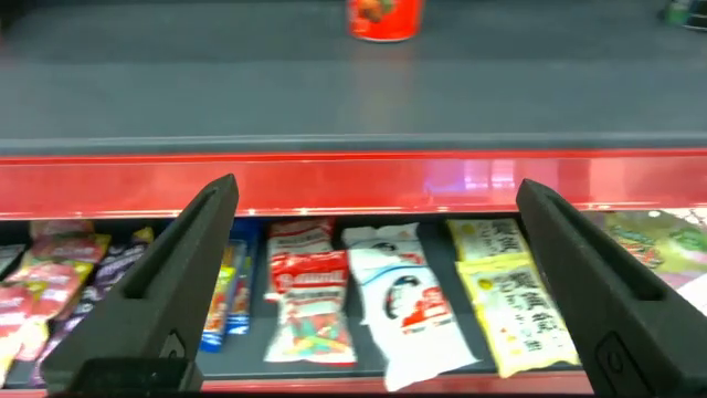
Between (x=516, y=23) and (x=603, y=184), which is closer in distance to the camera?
(x=603, y=184)

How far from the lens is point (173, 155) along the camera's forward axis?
0.216m

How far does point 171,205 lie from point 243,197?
45 mm

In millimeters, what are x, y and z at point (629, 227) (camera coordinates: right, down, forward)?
(374, 28, 490)

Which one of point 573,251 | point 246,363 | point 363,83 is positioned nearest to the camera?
point 573,251

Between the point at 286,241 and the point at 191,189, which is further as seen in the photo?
the point at 286,241

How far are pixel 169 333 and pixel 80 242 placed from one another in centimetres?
69.8

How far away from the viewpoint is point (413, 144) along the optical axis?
219mm

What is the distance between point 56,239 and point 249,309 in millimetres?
382

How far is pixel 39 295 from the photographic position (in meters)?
0.566

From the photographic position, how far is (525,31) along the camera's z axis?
35.6 centimetres

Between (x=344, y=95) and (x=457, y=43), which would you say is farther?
(x=457, y=43)

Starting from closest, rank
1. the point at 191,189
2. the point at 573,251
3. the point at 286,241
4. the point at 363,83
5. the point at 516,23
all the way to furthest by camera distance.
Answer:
the point at 573,251
the point at 191,189
the point at 363,83
the point at 516,23
the point at 286,241

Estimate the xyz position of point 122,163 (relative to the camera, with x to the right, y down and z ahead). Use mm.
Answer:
(-138, -26, 216)

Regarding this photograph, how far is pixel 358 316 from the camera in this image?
537 mm

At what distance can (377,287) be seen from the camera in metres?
0.515

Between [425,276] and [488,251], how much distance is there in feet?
0.499

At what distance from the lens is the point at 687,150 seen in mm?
221

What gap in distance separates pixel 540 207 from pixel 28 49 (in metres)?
0.445

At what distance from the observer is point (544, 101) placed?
0.256 metres

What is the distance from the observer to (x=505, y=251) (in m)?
0.609

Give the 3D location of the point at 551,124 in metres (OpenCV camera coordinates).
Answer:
(0.128, -0.053, 0.234)

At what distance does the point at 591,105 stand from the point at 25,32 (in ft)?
1.702
